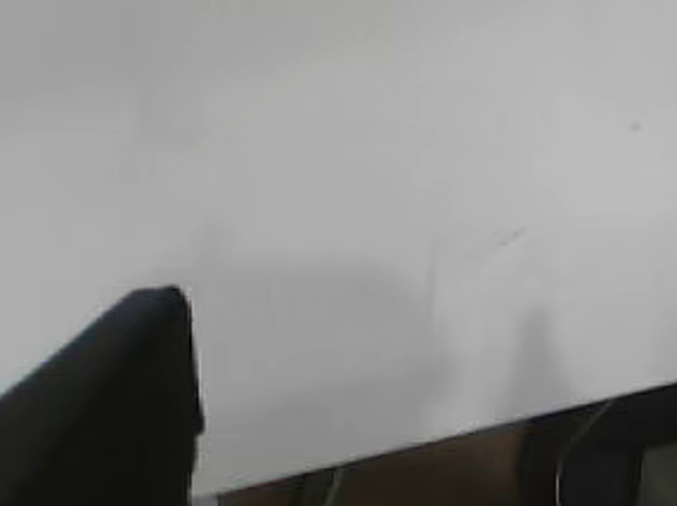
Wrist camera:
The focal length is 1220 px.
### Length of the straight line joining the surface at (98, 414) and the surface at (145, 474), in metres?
They're about 0.014 m apart.

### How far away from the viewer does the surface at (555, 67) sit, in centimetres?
I'd estimate 31.8 cm.

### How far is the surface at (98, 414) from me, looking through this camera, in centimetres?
10.3 cm, roughly.

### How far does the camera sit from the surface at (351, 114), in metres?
The camera is 0.324 m from the surface at (351, 114).

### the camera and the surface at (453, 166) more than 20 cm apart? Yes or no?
yes

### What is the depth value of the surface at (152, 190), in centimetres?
About 33.0 cm from the camera.

